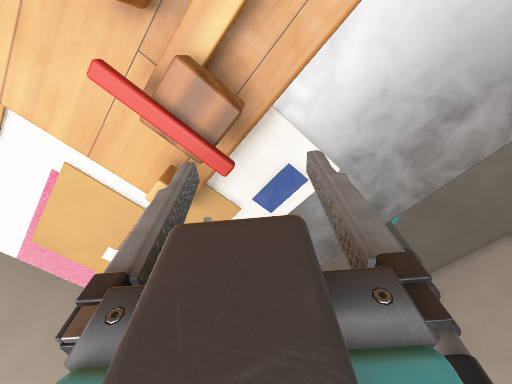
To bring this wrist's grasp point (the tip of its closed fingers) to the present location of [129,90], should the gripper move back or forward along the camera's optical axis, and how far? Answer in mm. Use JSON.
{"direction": "forward", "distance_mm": 41}

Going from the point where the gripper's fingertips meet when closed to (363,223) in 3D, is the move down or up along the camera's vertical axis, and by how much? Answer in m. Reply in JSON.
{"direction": "down", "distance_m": 0.032}

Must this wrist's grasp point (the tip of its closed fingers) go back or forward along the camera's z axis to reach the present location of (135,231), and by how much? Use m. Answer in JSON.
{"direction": "back", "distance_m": 0.066}

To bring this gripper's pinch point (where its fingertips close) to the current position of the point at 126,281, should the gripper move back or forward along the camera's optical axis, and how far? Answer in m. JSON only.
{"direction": "back", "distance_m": 0.089}

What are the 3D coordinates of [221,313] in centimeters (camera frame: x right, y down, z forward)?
(-0.5, 1.8, 3.3)

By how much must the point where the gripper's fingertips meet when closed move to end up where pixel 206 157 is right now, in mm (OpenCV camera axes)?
(-50, -18, 74)

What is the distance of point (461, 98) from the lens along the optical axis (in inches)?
13.29

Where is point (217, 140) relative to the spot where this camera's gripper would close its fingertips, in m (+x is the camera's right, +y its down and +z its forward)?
(-0.039, -0.038, 0.078)

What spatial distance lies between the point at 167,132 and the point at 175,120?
0.015m

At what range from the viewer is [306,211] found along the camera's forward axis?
0.457 metres

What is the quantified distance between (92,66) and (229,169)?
153mm

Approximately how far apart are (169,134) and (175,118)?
0.057ft

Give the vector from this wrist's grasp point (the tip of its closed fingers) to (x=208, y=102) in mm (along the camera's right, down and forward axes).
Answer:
(-44, -71, 58)

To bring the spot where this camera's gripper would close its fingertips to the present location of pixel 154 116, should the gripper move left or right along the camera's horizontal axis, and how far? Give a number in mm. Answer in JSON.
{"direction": "left", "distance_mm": 96}

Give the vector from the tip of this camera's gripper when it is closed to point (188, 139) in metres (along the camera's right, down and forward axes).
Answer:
(-0.066, -0.035, 0.064)

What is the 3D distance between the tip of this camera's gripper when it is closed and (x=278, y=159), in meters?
0.226

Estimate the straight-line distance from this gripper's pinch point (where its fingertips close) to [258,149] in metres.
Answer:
0.218

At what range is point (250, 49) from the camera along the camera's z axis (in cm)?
26.4

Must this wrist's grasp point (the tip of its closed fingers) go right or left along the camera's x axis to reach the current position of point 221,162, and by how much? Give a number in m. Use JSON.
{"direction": "left", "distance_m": 0.034}

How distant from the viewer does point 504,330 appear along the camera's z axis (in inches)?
46.92
